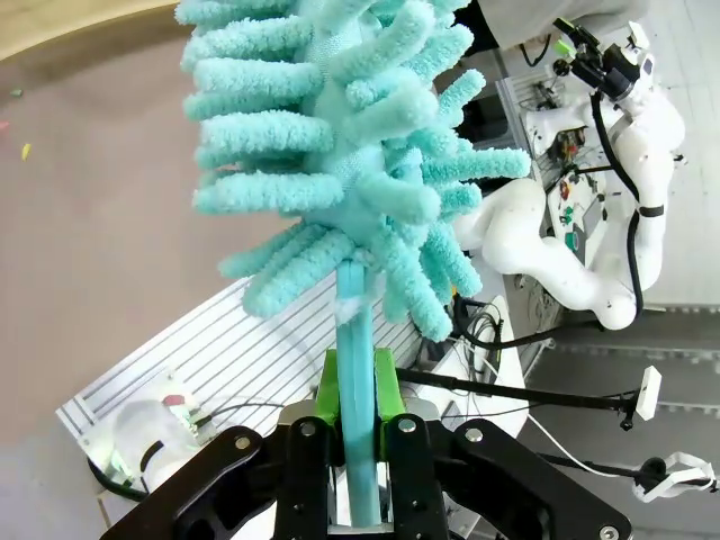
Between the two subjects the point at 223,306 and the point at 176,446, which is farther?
the point at 223,306

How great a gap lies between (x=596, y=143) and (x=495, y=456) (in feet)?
9.326

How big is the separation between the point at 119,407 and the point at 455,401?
2.873ft

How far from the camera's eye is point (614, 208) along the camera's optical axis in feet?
8.609

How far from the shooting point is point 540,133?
177.8 cm

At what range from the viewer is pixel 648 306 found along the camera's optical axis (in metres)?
3.276

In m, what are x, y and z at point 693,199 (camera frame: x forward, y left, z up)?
(2.506, -2.717, 0.624)

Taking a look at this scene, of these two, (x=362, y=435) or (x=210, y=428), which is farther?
(x=210, y=428)

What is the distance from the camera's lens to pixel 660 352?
9.104ft

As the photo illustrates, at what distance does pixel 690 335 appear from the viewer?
2717 mm

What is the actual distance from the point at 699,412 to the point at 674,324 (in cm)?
105.2

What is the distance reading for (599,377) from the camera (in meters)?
2.956

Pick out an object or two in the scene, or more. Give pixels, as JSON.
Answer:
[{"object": "duster", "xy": [343, 147]}]

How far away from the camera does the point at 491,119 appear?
2.408m

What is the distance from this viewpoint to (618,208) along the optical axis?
2.607 m

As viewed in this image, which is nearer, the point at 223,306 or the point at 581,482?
the point at 223,306

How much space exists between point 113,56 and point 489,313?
1.197 meters

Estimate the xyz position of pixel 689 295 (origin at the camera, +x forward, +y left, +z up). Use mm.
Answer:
(2931, -3055, -180)
